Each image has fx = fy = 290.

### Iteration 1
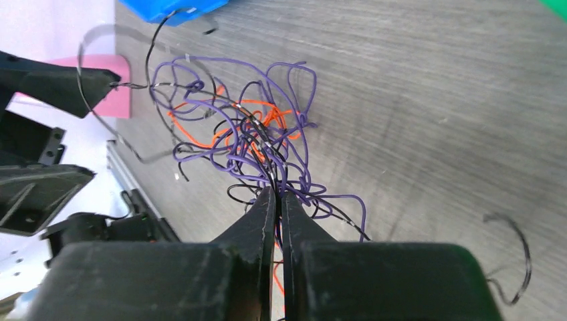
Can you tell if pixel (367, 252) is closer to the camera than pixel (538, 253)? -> yes
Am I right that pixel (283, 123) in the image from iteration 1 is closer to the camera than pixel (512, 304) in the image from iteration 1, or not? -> no
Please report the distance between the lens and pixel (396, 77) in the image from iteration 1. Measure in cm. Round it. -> 18 cm

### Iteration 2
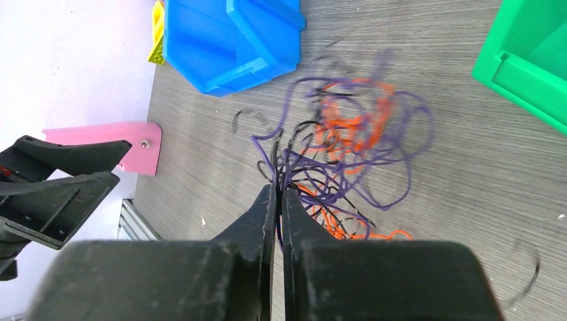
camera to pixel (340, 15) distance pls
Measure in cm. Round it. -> 32 cm

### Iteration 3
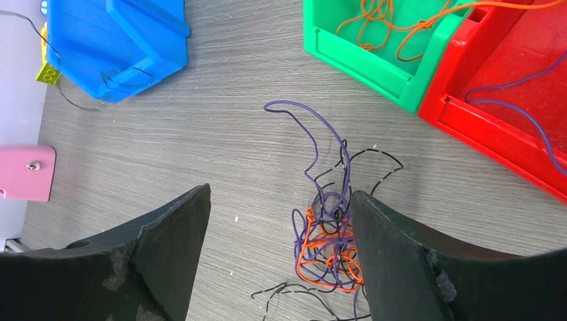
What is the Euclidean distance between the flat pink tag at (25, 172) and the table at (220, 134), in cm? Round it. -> 46 cm
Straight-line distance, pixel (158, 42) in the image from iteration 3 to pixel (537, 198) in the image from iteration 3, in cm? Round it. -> 40 cm
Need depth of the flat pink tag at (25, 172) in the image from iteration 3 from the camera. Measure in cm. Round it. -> 54 cm
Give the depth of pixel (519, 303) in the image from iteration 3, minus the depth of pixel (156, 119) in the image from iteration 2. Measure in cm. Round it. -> -60 cm
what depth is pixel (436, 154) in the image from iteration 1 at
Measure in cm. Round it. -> 17 cm
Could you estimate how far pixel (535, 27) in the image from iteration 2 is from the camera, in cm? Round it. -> 18 cm
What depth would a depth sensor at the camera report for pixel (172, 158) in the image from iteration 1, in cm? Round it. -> 44 cm
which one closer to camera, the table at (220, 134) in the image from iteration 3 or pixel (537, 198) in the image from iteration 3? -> pixel (537, 198) in the image from iteration 3
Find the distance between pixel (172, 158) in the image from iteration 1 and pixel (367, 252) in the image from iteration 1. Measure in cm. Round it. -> 45 cm
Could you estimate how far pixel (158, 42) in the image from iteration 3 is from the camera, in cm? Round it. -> 35 cm
